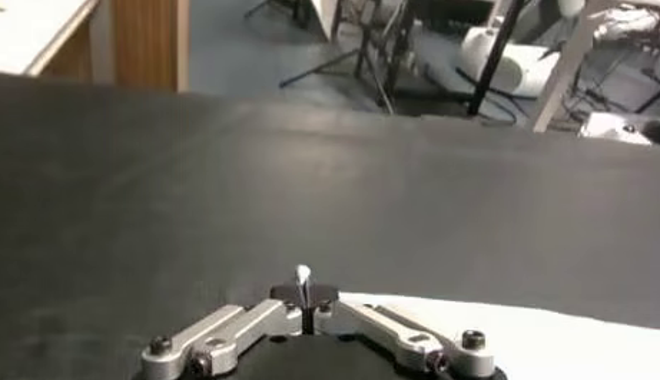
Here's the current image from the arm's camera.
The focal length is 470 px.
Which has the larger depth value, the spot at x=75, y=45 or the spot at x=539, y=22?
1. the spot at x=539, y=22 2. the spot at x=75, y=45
1. the spot at x=539, y=22
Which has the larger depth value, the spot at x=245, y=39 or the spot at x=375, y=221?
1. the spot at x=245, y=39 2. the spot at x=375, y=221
1. the spot at x=245, y=39
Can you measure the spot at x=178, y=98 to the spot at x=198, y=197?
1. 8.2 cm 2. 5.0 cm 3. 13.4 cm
3. 13.4 cm
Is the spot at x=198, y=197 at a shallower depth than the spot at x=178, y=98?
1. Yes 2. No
1. Yes
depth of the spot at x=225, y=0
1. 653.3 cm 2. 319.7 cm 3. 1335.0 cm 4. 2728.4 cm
2. 319.7 cm
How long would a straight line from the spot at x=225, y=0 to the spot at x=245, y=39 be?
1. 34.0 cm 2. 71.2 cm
2. 71.2 cm
